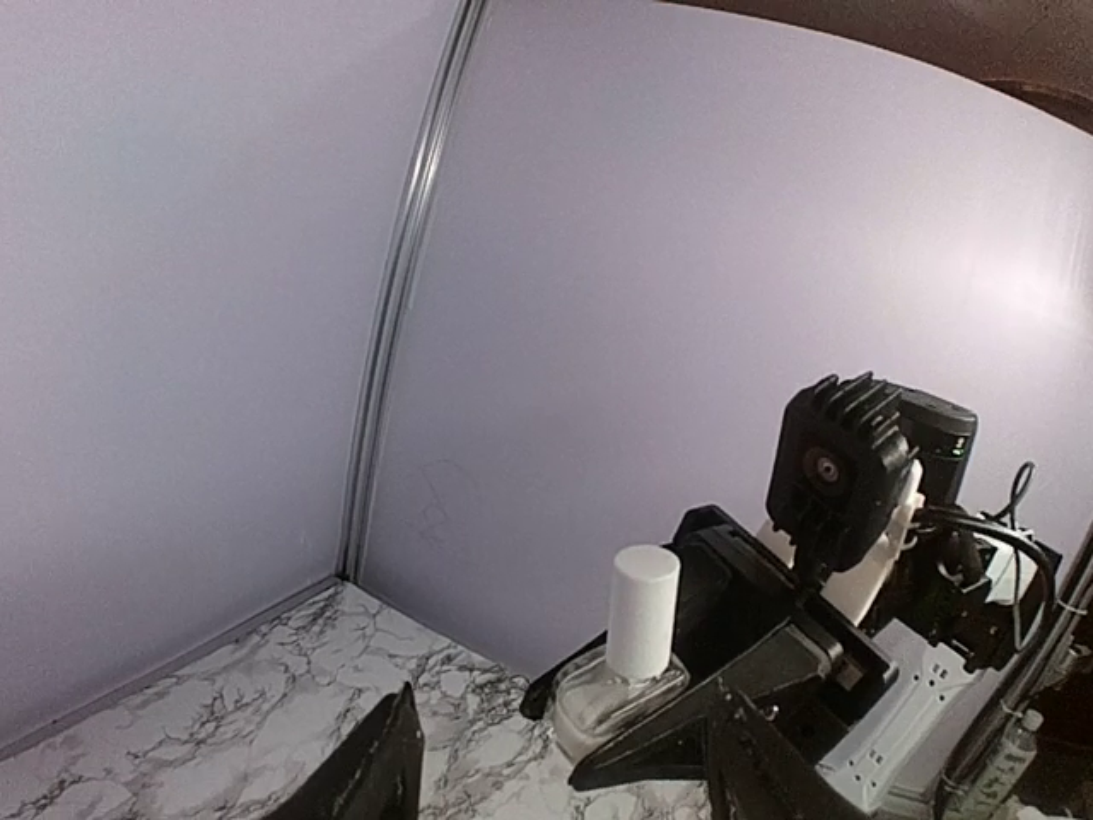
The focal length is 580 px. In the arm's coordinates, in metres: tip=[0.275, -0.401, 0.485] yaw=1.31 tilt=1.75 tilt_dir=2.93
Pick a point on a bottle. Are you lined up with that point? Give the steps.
Bottle: at (636, 660)
Going straight down, the gripper lands: below the picture
Error right in the picture ~ 0.021 m
Error up in the picture ~ 0.038 m
Picture right, in the arm's axes = (cos(yaw), sin(yaw)) = (cos(1.31), sin(1.31)) = (0.258, 0.966)
Picture up, in the arm's axes = (-sin(yaw), cos(yaw)) = (-0.966, 0.258)
Move = error right * picture right + error up * picture up = 0.021 * (0.258, 0.966) + 0.038 * (-0.966, 0.258) = (-0.031, 0.030) m
New position = tip + move = (0.275, -0.401) + (-0.031, 0.030) = (0.244, -0.371) m
Distance to move = sqrt((-0.031)**2 + 0.030**2) = 0.043 m
Lined up (within 0.02 m)? 0.043 >= 0.02, so no
